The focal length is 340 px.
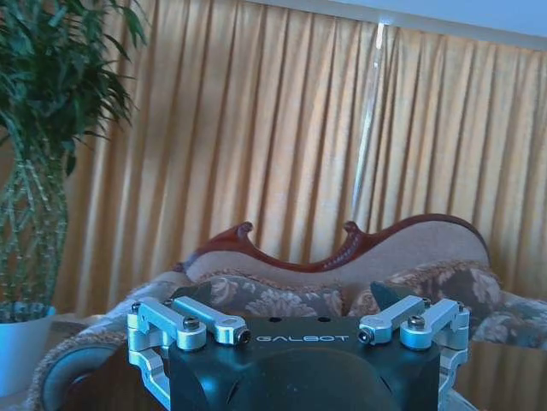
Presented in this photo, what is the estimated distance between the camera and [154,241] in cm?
231.8

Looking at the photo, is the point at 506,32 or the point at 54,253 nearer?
the point at 54,253

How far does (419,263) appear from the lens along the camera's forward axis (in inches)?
67.72

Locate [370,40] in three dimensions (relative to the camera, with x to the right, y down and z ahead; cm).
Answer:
(66.3, -117.1, 232.0)

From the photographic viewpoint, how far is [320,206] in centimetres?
232.9

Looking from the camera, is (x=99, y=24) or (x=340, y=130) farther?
(x=340, y=130)

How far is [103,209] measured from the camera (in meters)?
2.247

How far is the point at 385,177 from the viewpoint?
238.1cm

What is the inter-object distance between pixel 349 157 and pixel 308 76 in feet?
2.029

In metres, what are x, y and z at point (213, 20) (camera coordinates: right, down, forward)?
(-0.417, -1.285, 2.270)

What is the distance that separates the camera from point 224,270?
1569 mm

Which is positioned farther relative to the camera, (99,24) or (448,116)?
(448,116)

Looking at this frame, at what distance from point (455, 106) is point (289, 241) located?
1.540 m

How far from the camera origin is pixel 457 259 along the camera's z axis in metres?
1.595

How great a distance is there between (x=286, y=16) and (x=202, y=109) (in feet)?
2.822

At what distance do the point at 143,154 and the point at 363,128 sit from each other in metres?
1.515

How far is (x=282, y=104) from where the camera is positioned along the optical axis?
230.4 centimetres

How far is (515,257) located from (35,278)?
3001mm

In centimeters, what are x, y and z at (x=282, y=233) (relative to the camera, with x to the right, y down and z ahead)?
(5.2, 16.0, 231.0)

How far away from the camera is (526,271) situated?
2441 mm

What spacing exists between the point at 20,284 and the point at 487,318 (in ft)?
7.041
